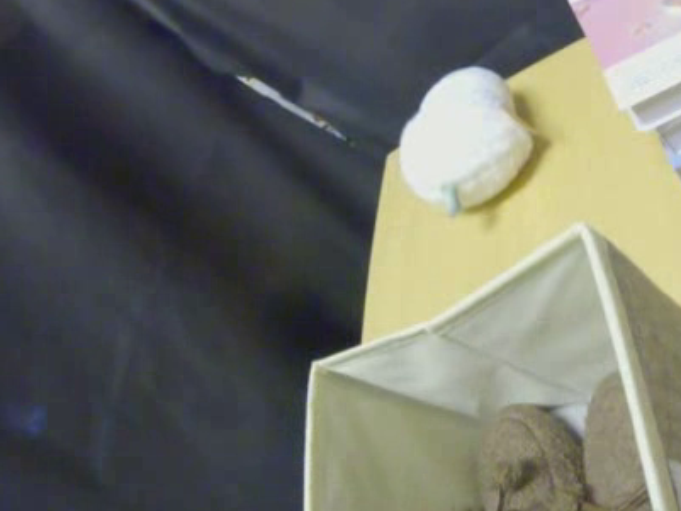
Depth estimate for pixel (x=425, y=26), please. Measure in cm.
About 74.9 cm
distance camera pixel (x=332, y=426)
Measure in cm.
About 29.4 cm
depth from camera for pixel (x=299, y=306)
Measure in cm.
About 70.1 cm
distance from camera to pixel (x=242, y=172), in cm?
About 73.8 cm
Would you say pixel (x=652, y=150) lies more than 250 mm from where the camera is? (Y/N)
Y
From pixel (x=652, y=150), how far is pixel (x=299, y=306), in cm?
About 45.7 cm
